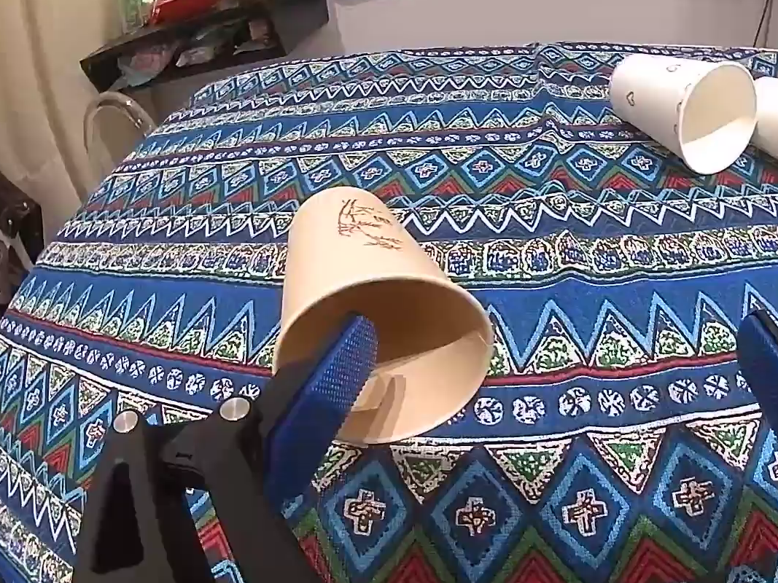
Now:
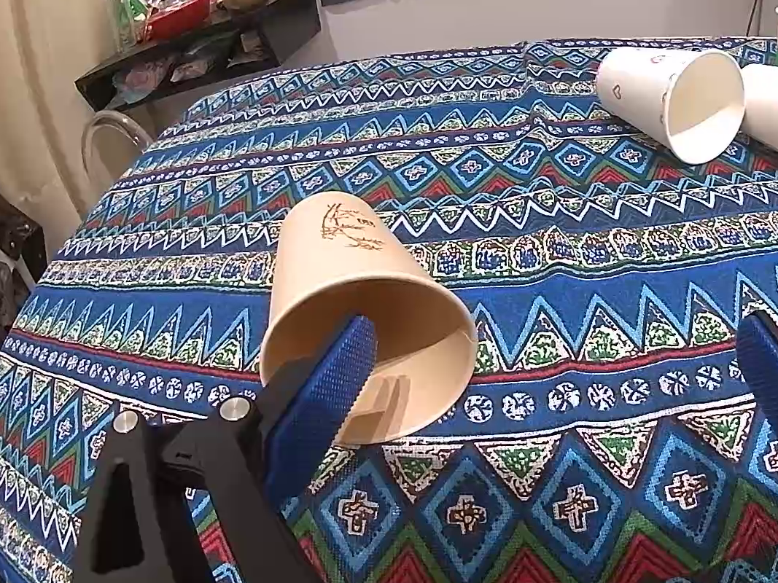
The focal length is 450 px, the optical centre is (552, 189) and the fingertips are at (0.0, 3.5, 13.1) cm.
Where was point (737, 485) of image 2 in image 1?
[742, 493]
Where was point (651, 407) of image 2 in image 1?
[660, 414]
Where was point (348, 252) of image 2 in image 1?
[367, 250]
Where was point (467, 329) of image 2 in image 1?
[483, 332]
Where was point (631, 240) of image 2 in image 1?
[642, 247]
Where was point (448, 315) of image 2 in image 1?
[465, 317]
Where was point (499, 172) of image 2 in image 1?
[511, 173]
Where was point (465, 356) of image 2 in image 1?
[479, 359]
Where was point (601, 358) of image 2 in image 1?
[612, 364]
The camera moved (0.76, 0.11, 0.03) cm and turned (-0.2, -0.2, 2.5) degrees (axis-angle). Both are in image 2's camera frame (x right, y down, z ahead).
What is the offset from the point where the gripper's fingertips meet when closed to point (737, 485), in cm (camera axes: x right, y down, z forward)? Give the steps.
In image 1: (742, 493)
Lens distortion: too large to triangulate
Estimated depth: about 11.4 cm
Right of the camera: about 6.0 cm
Down from the camera: about 9.7 cm
Offset = (right, down, depth) - fingertips = (6.0, 9.7, 11.4) - (0.0, 3.5, 13.1) = (6.0, 6.2, -1.7) cm
Is that point where the fingertips would close? no
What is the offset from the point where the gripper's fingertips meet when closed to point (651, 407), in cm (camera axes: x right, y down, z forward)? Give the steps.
In image 1: (660, 414)
Lens distortion: too large to triangulate
Estimated depth: about 14.5 cm
Right of the camera: about 3.5 cm
Down from the camera: about 7.8 cm
Offset = (right, down, depth) - fingertips = (3.5, 7.8, 14.5) - (0.0, 3.5, 13.1) = (3.5, 4.3, 1.4) cm
Is that point where the fingertips would close? no
